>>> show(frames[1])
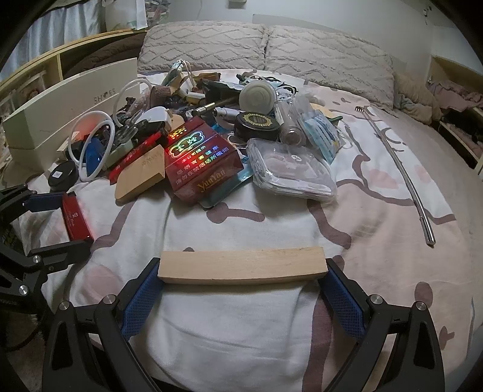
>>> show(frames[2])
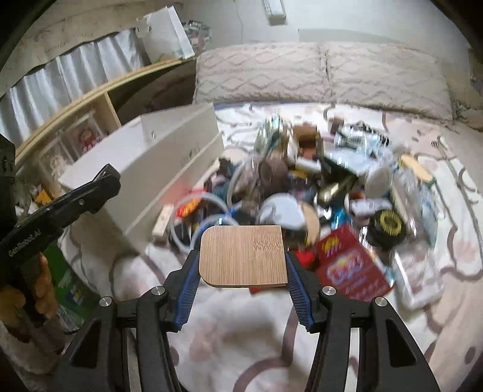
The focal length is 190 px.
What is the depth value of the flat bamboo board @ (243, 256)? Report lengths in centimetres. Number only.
11.4

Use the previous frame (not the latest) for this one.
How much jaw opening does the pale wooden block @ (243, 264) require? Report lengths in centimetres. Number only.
1.9

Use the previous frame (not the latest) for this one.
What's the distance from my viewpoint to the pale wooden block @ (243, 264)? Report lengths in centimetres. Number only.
9.8

